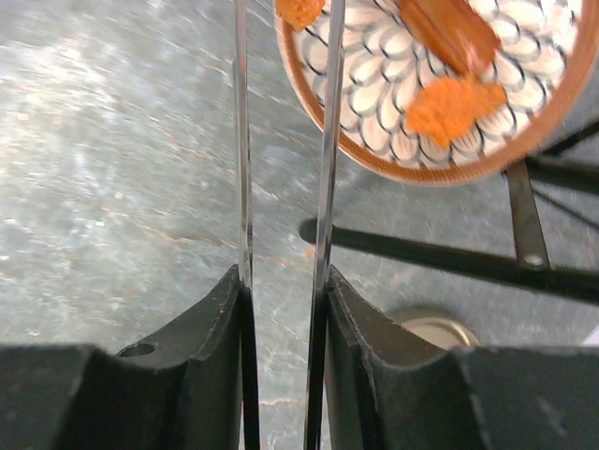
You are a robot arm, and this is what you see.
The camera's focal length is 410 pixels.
Depth-wise, of the surface at <109, 365> and the surface at <479, 127>, the nearer is the surface at <109, 365>.
A straight line from the surface at <411, 125> to the surface at <109, 365> would be 250 millimeters long.
Weighing the surface at <222, 91> against the surface at <530, 247> for camera distance, the nearer is the surface at <530, 247>.
The estimated depth of the surface at <220, 267> from the camera is 295 millimeters.
The distance between the lens and the surface at <411, 125> is 257 millimeters.
Measured from the camera, the surface at <368, 207> is 301 millimeters away.
